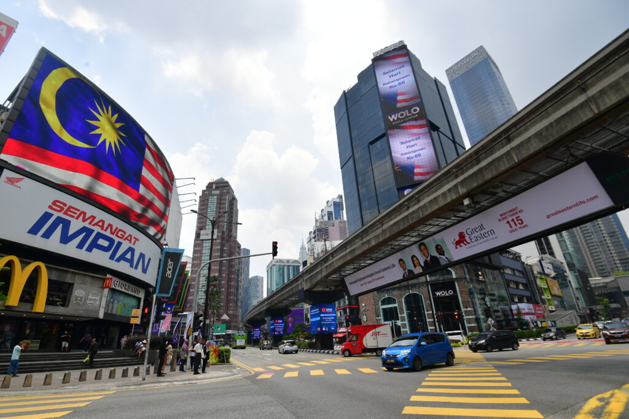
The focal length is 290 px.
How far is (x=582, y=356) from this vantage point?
634 inches

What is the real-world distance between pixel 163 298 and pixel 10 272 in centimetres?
2445

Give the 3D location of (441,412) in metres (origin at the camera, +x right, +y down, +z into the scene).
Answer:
(2.85, 4.55, 6.46)

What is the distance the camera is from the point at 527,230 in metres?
13.8

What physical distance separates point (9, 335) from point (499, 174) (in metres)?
36.3

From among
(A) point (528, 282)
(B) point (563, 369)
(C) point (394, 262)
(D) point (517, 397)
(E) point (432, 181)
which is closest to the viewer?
(D) point (517, 397)

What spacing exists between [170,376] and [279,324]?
50.6 m

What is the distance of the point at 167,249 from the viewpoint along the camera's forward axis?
3316cm

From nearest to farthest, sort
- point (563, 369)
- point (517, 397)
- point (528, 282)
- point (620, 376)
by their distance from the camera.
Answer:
point (517, 397) → point (620, 376) → point (563, 369) → point (528, 282)

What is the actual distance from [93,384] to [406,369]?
50.0 ft

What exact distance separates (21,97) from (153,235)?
1775cm

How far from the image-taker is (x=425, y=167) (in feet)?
244

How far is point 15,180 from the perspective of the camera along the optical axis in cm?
2000

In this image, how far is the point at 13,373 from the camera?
15.6 m

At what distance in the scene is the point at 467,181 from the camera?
1538 centimetres

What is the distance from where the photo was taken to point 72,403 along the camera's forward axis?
8719 millimetres

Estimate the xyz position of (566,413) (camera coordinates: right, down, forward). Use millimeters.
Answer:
(5249, 4256, 6020)

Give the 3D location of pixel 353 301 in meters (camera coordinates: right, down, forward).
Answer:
(4.23, 9.98, 31.25)

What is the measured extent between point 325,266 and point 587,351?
20619 mm

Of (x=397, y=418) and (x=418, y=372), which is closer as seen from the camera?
(x=397, y=418)

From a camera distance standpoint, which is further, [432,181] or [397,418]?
[432,181]

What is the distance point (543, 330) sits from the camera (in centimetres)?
4459

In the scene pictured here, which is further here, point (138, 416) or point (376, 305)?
point (376, 305)
